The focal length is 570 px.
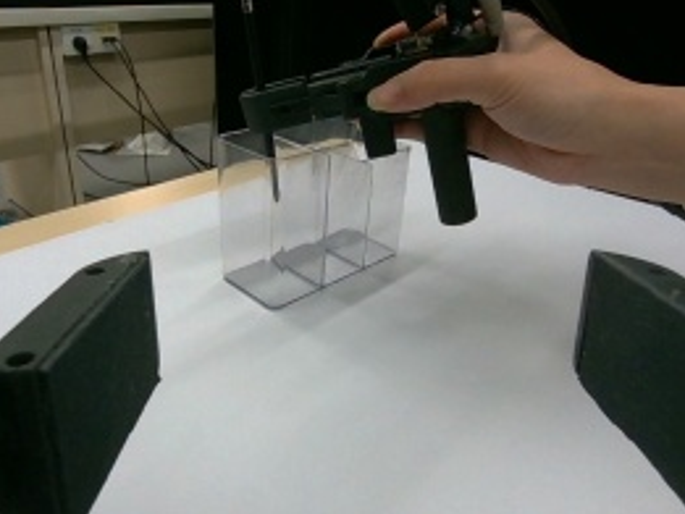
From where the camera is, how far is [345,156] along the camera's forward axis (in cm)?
35.7

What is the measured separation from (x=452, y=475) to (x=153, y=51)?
1717mm

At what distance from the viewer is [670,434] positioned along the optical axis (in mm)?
81

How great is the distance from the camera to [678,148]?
0.915 feet

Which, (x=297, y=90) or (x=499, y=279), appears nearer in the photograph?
(x=297, y=90)

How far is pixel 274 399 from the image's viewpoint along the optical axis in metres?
0.295

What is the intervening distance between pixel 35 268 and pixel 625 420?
1.314 feet

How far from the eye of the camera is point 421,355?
338mm

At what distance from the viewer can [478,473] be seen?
10.34 inches

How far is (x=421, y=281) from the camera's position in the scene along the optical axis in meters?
0.415

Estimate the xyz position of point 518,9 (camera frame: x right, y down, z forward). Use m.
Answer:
(0.322, -0.456, 1.042)

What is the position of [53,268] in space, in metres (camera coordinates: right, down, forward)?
(-0.205, 0.008, 0.396)

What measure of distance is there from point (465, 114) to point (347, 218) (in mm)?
103

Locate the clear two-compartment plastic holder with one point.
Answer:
[313, 226]

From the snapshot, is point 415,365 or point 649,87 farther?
point 415,365

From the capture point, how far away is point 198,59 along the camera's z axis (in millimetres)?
1800

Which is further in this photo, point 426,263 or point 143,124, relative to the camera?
point 143,124

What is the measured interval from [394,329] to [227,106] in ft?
4.375
